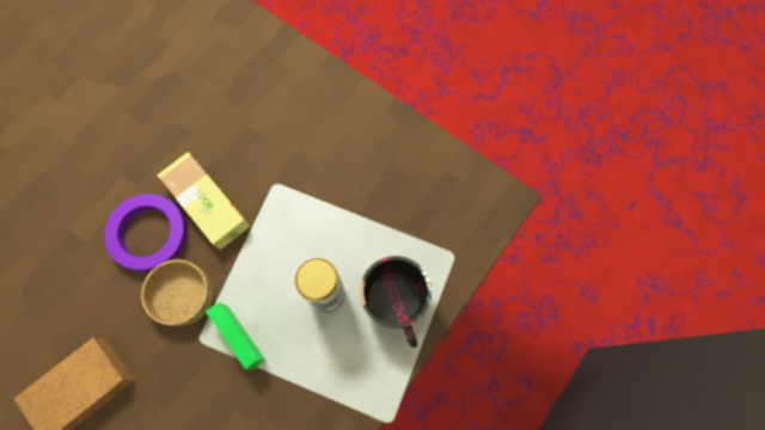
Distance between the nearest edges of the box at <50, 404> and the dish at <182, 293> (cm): 7.2
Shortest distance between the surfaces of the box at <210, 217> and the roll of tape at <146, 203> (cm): 0.9
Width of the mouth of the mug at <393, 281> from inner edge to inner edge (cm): 8.4
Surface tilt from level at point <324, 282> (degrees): 0
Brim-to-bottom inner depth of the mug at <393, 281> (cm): 7.3
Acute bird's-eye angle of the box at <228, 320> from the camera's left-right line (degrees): 52
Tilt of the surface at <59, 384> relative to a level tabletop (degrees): 0
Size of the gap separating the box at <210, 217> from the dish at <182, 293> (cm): 3.7
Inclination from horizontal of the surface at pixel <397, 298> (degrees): 0
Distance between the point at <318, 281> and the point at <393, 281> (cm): 16.1
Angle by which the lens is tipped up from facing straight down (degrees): 16
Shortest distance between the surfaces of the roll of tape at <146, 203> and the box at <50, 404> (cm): 10.0
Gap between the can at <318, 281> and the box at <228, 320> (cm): 9.3
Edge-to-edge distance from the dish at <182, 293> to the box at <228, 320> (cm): 1.3
